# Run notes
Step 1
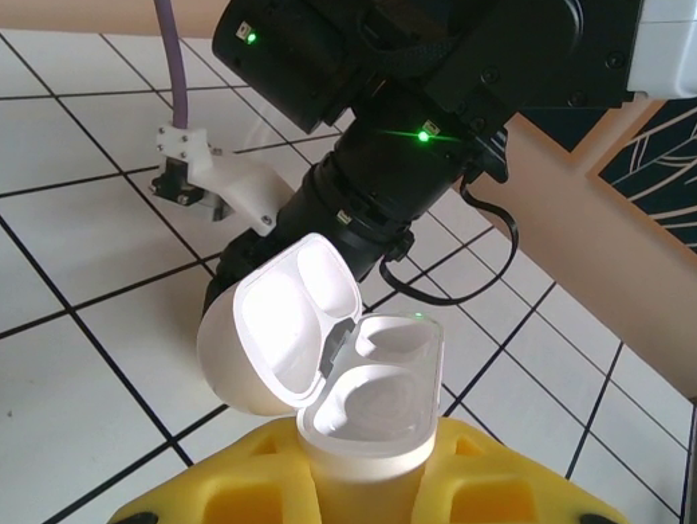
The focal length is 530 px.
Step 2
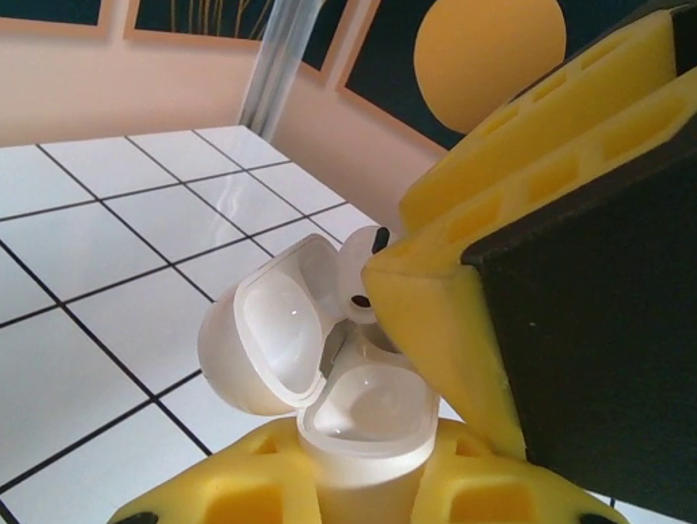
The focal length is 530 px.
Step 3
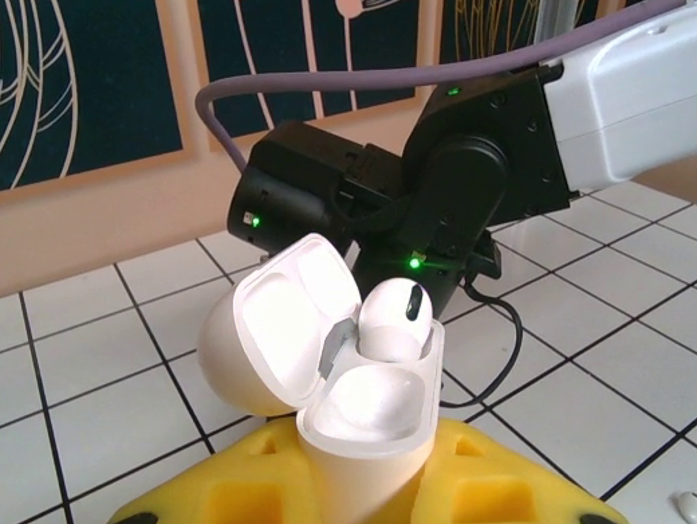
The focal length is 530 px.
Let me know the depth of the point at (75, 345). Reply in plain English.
Approximately 49.7 cm.

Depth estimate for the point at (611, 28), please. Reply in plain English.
About 21.4 cm.

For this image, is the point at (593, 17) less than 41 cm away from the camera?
No

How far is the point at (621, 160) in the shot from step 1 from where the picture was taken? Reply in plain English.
Its depth is about 62.6 cm.

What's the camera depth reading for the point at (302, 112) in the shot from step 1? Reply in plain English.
I'd estimate 23.8 cm.

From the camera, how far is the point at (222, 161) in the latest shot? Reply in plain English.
Its depth is about 64.9 cm.

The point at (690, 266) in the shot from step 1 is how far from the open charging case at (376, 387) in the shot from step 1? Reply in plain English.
Estimated: 65.8 cm.

